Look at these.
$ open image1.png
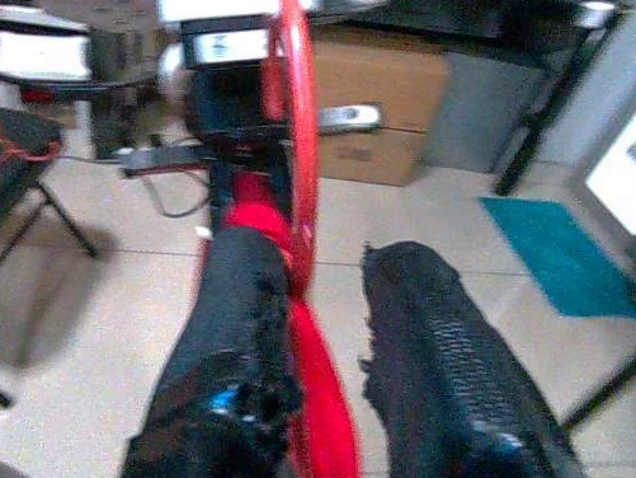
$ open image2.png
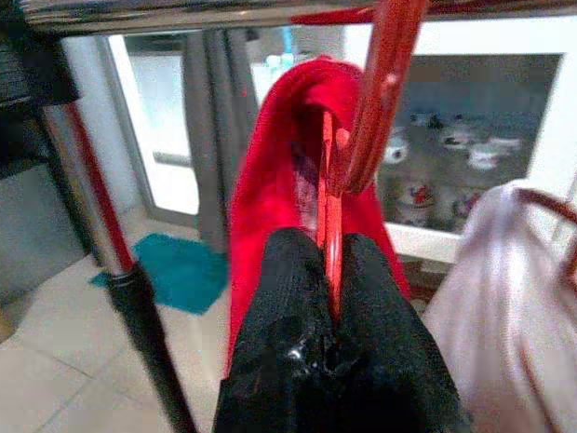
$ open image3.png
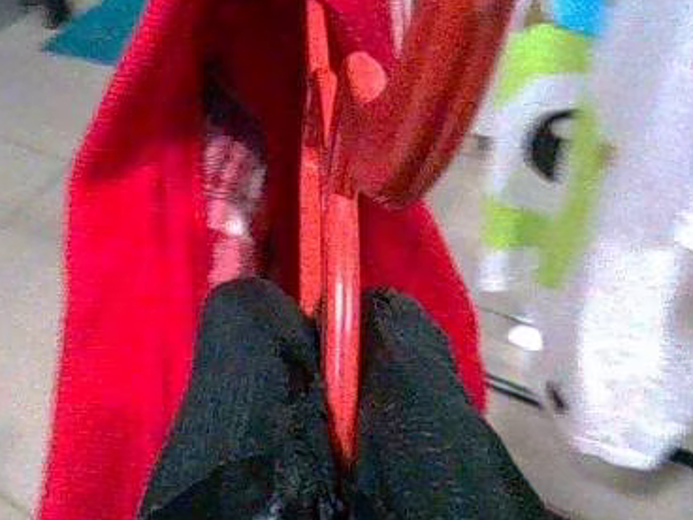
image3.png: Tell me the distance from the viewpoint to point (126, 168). It's about 14 cm away.
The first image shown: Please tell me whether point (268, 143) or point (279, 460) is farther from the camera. Point (268, 143) sits farther back.
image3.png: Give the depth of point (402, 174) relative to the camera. 6 cm or so.
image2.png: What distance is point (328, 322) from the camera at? The depth is 6 cm.
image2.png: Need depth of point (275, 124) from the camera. It's roughly 13 cm from the lens.
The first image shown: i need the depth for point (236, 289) That's 8 cm.
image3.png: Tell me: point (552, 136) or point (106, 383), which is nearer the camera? Point (106, 383), by the look of it.
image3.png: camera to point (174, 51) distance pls Depth: 13 cm.
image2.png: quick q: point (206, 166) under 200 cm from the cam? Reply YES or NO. YES
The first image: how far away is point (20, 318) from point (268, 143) About 104 cm.
